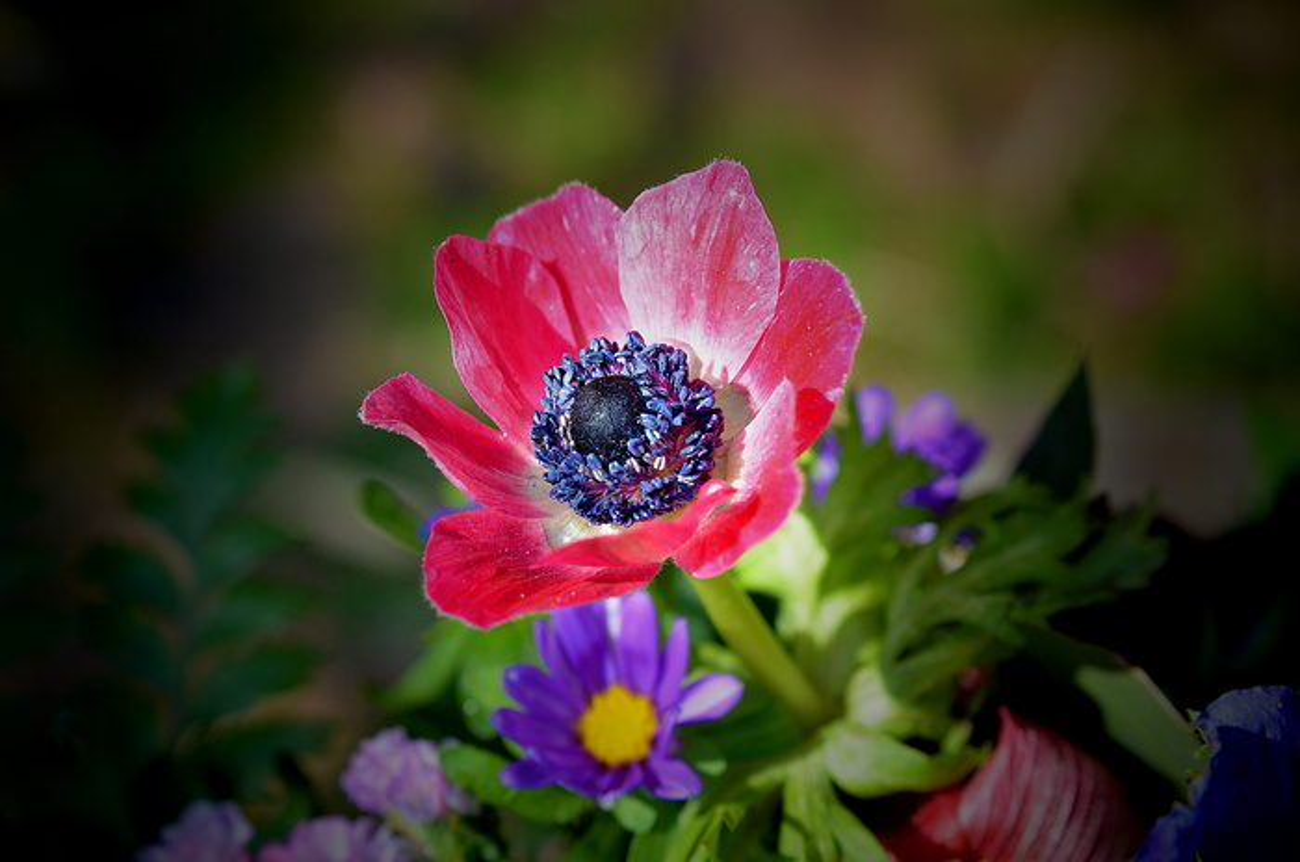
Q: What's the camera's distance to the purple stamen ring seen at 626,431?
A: 0.243 m
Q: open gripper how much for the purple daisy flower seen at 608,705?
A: 0.034 m
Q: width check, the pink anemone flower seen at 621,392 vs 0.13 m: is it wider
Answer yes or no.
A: No
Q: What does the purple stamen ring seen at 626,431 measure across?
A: 0.027 m
